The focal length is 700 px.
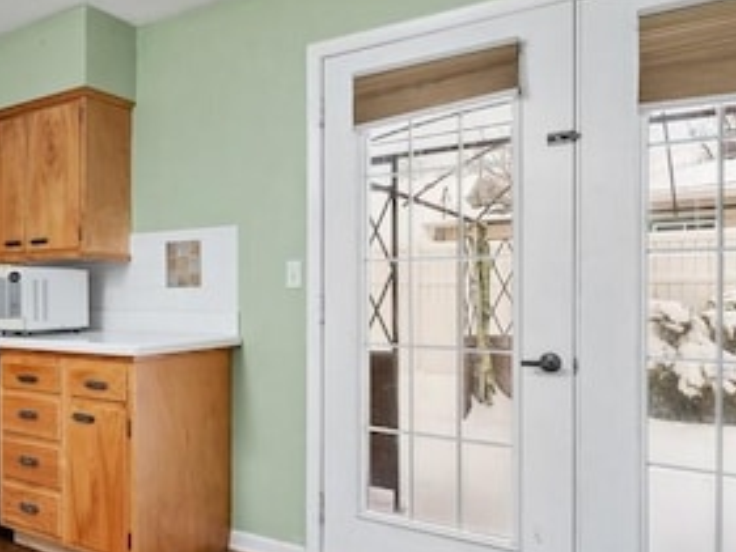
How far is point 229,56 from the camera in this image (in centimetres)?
311

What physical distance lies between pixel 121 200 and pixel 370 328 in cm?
143

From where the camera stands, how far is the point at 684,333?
2399mm

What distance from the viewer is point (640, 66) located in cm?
243

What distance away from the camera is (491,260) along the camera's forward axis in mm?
2636

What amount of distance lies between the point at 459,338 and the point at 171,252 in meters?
1.42

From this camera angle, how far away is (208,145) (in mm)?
3153

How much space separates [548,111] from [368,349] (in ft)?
3.49

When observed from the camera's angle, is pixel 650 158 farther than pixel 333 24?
No

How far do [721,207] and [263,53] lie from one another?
1793mm

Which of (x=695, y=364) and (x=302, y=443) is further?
(x=302, y=443)

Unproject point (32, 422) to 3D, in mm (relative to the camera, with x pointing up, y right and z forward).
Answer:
(-632, -1446, 2773)

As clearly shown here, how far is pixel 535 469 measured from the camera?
253cm

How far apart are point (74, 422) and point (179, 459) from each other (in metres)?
0.46

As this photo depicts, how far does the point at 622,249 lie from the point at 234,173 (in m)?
1.56

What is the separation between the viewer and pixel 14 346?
9.22 feet

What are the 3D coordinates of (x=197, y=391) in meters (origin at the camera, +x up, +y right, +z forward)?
(-0.49, -0.73, 2.86)

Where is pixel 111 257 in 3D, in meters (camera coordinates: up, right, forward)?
(0.09, -1.28, 3.28)

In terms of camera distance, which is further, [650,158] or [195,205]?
[195,205]

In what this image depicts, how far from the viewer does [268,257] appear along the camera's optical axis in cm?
300

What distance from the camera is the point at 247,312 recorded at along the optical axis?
120 inches
